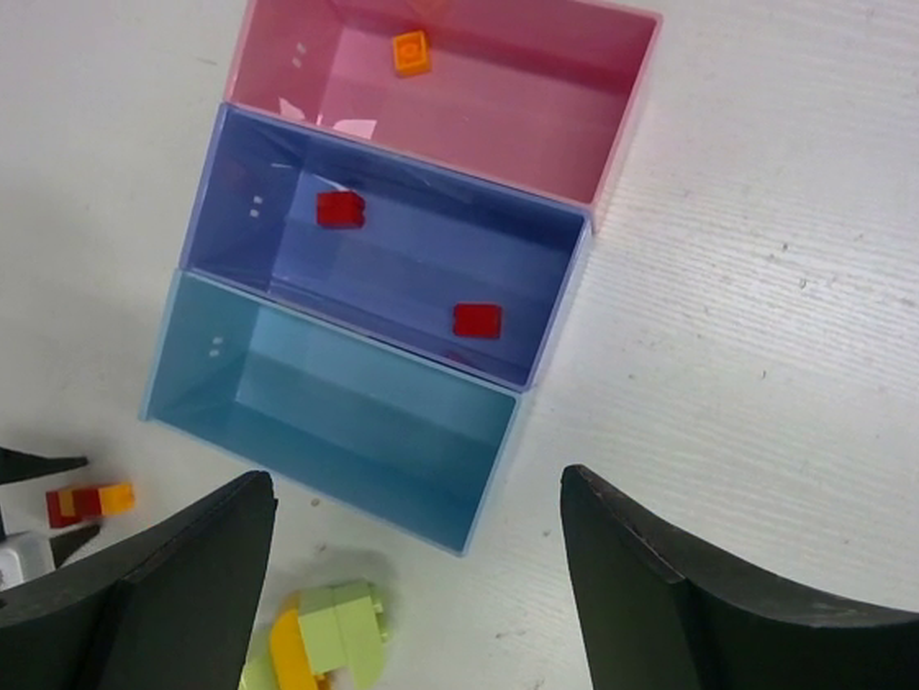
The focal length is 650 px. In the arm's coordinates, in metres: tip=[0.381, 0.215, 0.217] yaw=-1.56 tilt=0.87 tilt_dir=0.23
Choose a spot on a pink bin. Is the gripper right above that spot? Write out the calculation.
Pink bin: at (525, 102)
Where the gripper would land: (499, 435)
Offset right in the image ≈ 0.005 m
Offset up in the image ≈ 0.157 m
Image right, in the arm's axes = (cos(yaw), sin(yaw)) = (cos(-1.56), sin(-1.56)) = (0.011, -1.000)
Image up, in the arm's axes = (-sin(yaw), cos(yaw)) = (1.000, 0.011)
Move = offset right × image right + offset up × image up = 0.005 × (0.011, -1.000) + 0.157 × (1.000, 0.011) = (0.157, -0.003) m
Goal = tip + move = (0.381, 0.215) + (0.157, -0.003) = (0.538, 0.212) m
Length of the move = √(0.157² + (-0.003)²) = 0.157 m
Lined up (within 0.02 m)? 0.157 ≥ 0.02, so no
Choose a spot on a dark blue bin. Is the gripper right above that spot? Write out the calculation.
Dark blue bin: at (448, 238)
Where the gripper would land: (499, 435)
Offset right in the image ≈ -0.036 m
Offset up in the image ≈ 0.094 m
Image right, in the arm's axes = (cos(yaw), sin(yaw)) = (cos(-1.56), sin(-1.56)) = (0.011, -1.000)
Image up, in the arm's axes = (-sin(yaw), cos(yaw)) = (1.000, 0.011)
Move = offset right × image right + offset up × image up = -0.036 × (0.011, -1.000) + 0.094 × (1.000, 0.011) = (0.094, 0.037) m
Goal = tip + move = (0.381, 0.215) + (0.094, 0.037) = (0.475, 0.252) m
Length of the move = √(0.094² + 0.037²) = 0.101 m
Lined up (within 0.02 m)? 0.101 ≥ 0.02, so no
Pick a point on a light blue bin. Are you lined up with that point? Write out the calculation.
Light blue bin: at (397, 435)
Where the gripper would land: (499, 435)
Offset right in the image ≈ -0.066 m
Offset up in the image ≈ -0.007 m
Image right, in the arm's axes = (cos(yaw), sin(yaw)) = (cos(-1.56), sin(-1.56)) = (0.011, -1.000)
Image up, in the arm's axes = (-sin(yaw), cos(yaw)) = (1.000, 0.011)
Move = offset right × image right + offset up × image up = -0.066 × (0.011, -1.000) + (-0.007) × (1.000, 0.011) = (-0.008, 0.066) m
Goal = tip + move = (0.381, 0.215) + (-0.008, 0.066) = (0.373, 0.281) m
Length of the move = √((-0.008)² + 0.066²) = 0.066 m
Lined up (within 0.02 m)? 0.066 ≥ 0.02, so no
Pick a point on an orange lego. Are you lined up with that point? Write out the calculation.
Orange lego: at (411, 45)
Where the gripper would land: (499, 435)
Offset right in the image ≈ -0.049 m
Offset up in the image ≈ 0.187 m
Image right, in the arm's axes = (cos(yaw), sin(yaw)) = (cos(-1.56), sin(-1.56)) = (0.011, -1.000)
Image up, in the arm's axes = (-sin(yaw), cos(yaw)) = (1.000, 0.011)
Move = offset right × image right + offset up × image up = -0.049 × (0.011, -1.000) + 0.187 × (1.000, 0.011) = (0.186, 0.051) m
Goal = tip + move = (0.381, 0.215) + (0.186, 0.051) = (0.567, 0.266) m
Length of the move = √(0.186² + 0.051²) = 0.193 m
Lined up (within 0.02 m)? 0.193 ≥ 0.02, so no
